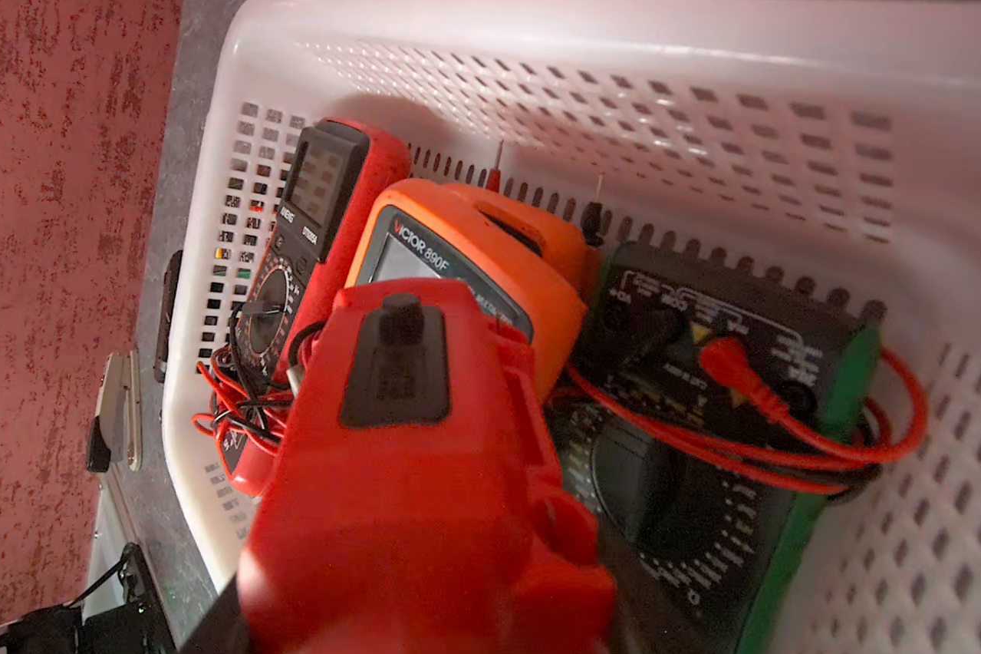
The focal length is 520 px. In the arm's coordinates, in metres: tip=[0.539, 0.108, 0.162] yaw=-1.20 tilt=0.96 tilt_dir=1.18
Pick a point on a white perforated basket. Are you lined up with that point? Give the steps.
White perforated basket: at (929, 156)
Going straight down, the gripper lands at: (669, 458)
Offset right in the image ~ 0.068 m
Offset up in the image ~ 0.069 m
Image right, in the arm's axes = (cos(yaw), sin(yaw)) = (cos(-1.20), sin(-1.20)) = (0.362, -0.932)
Image up, in the arm's axes = (-sin(yaw), cos(yaw)) = (0.932, 0.362)
Move = offset right * image right + offset up * image up = 0.068 * (0.362, -0.932) + 0.069 * (0.932, 0.362) = (0.089, -0.038) m
Target = tip + move = (0.539, 0.108) + (0.089, -0.038) = (0.628, 0.070) m
Distance to move = sqrt(0.089**2 + (-0.038)**2) = 0.097 m
Lined up (within 0.02 m)? 0.097 >= 0.02, so no
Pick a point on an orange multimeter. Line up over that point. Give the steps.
Orange multimeter: at (439, 229)
Going straight down, the gripper lands at: (669, 458)
Offset right in the image ~ -0.051 m
Offset up in the image ~ 0.068 m
Image right, in the arm's axes = (cos(yaw), sin(yaw)) = (cos(-1.20), sin(-1.20)) = (0.362, -0.932)
Image up, in the arm's axes = (-sin(yaw), cos(yaw)) = (0.932, 0.362)
Move = offset right * image right + offset up * image up = -0.051 * (0.362, -0.932) + 0.068 * (0.932, 0.362) = (0.045, 0.072) m
Target = tip + move = (0.539, 0.108) + (0.045, 0.072) = (0.584, 0.180) m
Distance to move = sqrt(0.045**2 + 0.072**2) = 0.085 m
Lined up before moving (within 0.02 m)? 0.085 >= 0.02, so no
